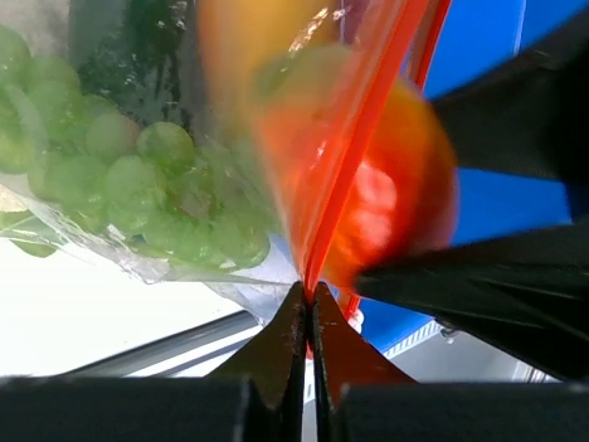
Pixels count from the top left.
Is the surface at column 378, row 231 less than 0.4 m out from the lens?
Yep.

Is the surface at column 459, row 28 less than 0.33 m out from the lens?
Nope.

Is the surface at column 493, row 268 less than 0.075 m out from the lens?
Nope.

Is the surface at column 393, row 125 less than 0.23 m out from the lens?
Yep.

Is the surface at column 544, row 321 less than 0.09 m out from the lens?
Nope.

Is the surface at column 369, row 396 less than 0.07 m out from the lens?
Yep.

